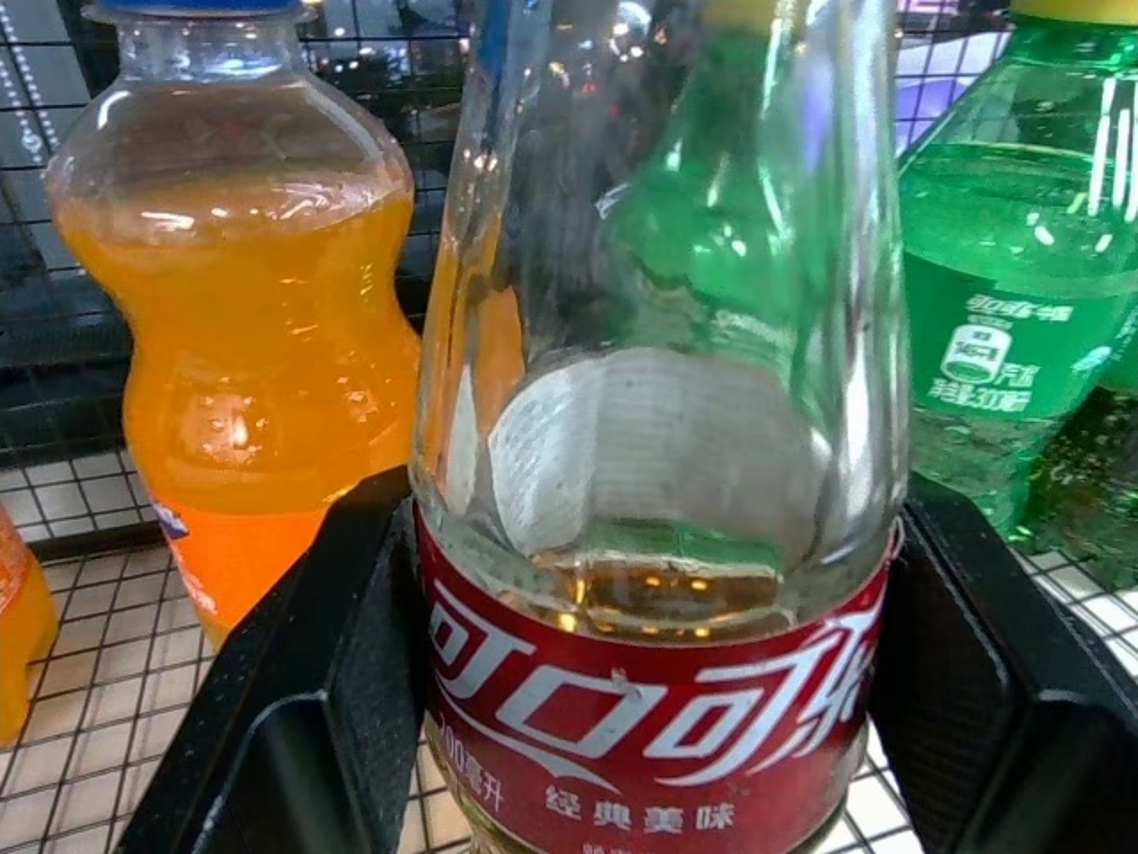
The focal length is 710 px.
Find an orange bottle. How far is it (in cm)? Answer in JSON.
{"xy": [29, 627], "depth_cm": 19.4}
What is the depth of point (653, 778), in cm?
6.1
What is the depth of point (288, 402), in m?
0.13
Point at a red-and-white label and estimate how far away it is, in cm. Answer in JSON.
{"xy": [598, 746], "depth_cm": 6.1}
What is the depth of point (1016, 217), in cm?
15.2
